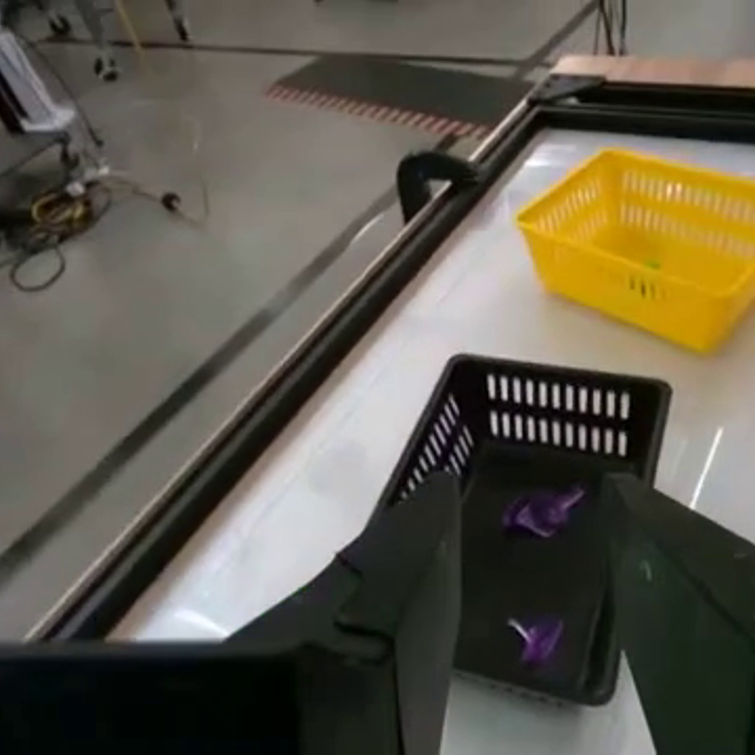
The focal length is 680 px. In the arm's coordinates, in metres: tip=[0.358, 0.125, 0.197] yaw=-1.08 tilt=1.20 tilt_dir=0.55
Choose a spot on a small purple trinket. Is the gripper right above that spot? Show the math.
Small purple trinket: at (537, 512)
Spot straight below the gripper: below the picture
Offset right in the picture ≈ -0.004 m
Offset up in the picture ≈ 0.141 m
Picture right, in the arm's axes = (cos(yaw), sin(yaw)) = (cos(-1.08), sin(-1.08)) = (0.471, -0.882)
Picture up, in the arm's axes = (-sin(yaw), cos(yaw)) = (0.882, 0.471)
Move = offset right · picture right + offset up · picture up = -0.004 · (0.471, -0.882) + 0.141 · (0.882, 0.471) = (0.122, 0.070) m
New position = tip + move = (0.358, 0.125) + (0.122, 0.070) = (0.480, 0.195) m
Distance to move = √(0.122² + 0.070²) = 0.141 m
Lined up (within 0.02 m)? 0.141 ≥ 0.02, so no
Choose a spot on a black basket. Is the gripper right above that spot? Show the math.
Black basket: at (529, 428)
Spot straight below the gripper: below the picture
Offset right in the picture ≈ -0.004 m
Offset up in the picture ≈ 0.185 m
Picture right, in the arm's axes = (cos(yaw), sin(yaw)) = (cos(-1.08), sin(-1.08)) = (0.471, -0.882)
Picture up, in the arm's axes = (-sin(yaw), cos(yaw)) = (0.882, 0.471)
Move = offset right · picture right + offset up · picture up = -0.004 · (0.471, -0.882) + 0.185 · (0.882, 0.471) = (0.161, 0.091) m
New position = tip + move = (0.358, 0.125) + (0.161, 0.091) = (0.519, 0.216) m
Distance to move = √(0.161² + 0.091²) = 0.185 m
Lined up (within 0.02 m)? 0.185 ≥ 0.02, so no
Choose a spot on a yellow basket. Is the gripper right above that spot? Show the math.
Yellow basket: at (659, 238)
Spot straight below the gripper: below the picture
Offset right in the picture ≈ 0.098 m
Offset up in the picture ≈ 0.358 m
Picture right, in the arm's axes = (cos(yaw), sin(yaw)) = (cos(-1.08), sin(-1.08)) = (0.471, -0.882)
Picture up, in the arm's axes = (-sin(yaw), cos(yaw)) = (0.882, 0.471)
Move = offset right · picture right + offset up · picture up = 0.098 · (0.471, -0.882) + 0.358 · (0.882, 0.471) = (0.362, 0.082) m
New position = tip + move = (0.358, 0.125) + (0.362, 0.082) = (0.720, 0.207) m
Distance to move = √(0.362² + 0.082²) = 0.371 m
Lined up (within 0.02 m)? 0.371 ≥ 0.02, so no
